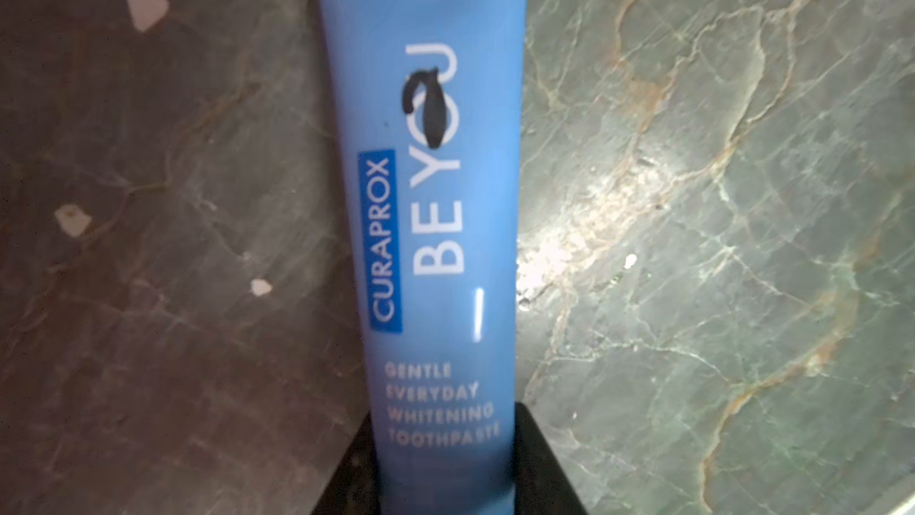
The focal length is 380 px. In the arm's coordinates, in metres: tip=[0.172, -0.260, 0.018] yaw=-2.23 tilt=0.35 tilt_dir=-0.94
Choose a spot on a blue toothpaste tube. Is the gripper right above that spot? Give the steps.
Blue toothpaste tube: pixel (442, 101)
Going straight down, the gripper lands at: (449, 423)
Error right in the image ≈ -0.002 m
Error up in the image ≈ 0.072 m
Image right, in the arm's axes = (cos(yaw), sin(yaw)) = (cos(-2.23), sin(-2.23)) = (-0.612, -0.790)
Image up, in the arm's axes = (-sin(yaw), cos(yaw)) = (0.790, -0.612)
Move = error right × image right + error up × image up = -0.002 × (-0.612, -0.790) + 0.072 × (0.790, -0.612) = (0.058, -0.042) m
New position = tip + move = (0.172, -0.260) + (0.058, -0.042) = (0.230, -0.302) m
Distance to move = √(0.058² + (-0.042)²) = 0.072 m
Lined up (within 0.02 m)? 0.072 ≥ 0.02, so no
